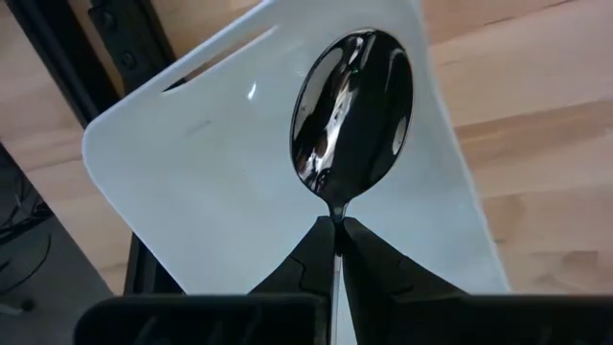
Please tell me the depth of the spoon located at (354, 103) as seen from the camera.
(1) 5.5 cm
(2) 9.4 cm
Answer:
2
Next: overall length of the spoon located at (354, 103).
(1) 1.4 cm
(2) 5.3 cm
(3) 10.3 cm
(4) 2.7 cm
Answer:
2
width of the spoon located at (354, 103)?
(1) 3.6 cm
(2) 6.2 cm
Answer:
1
